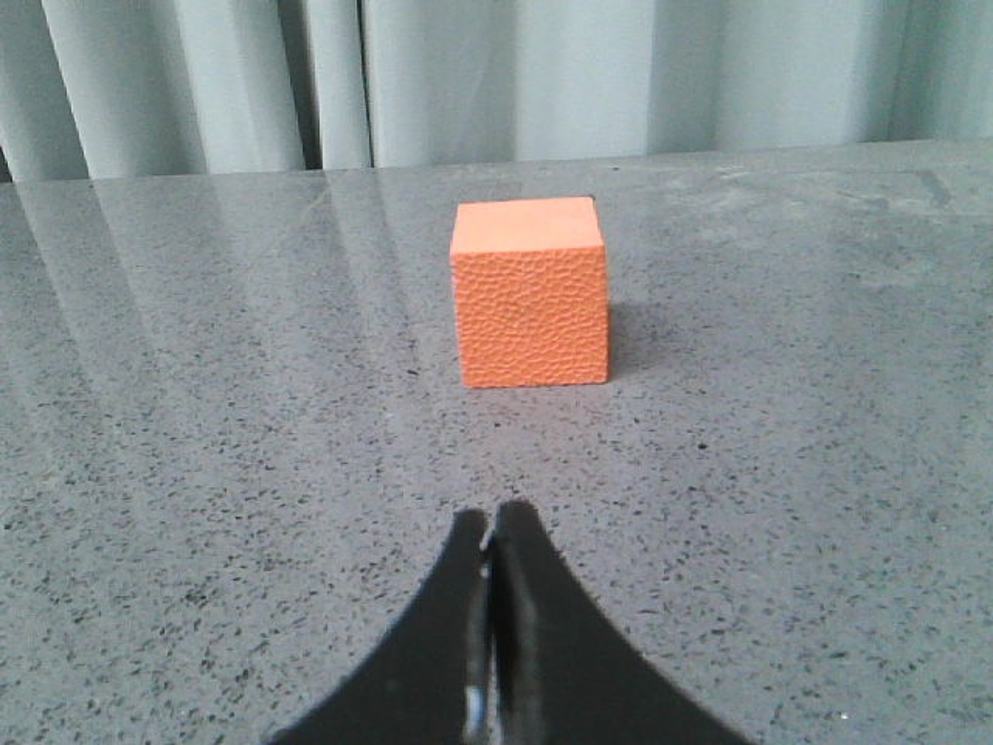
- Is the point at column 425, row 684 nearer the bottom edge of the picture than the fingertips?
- yes
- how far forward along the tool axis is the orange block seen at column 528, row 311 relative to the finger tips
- 7.3 in
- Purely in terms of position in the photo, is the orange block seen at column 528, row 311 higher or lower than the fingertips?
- higher
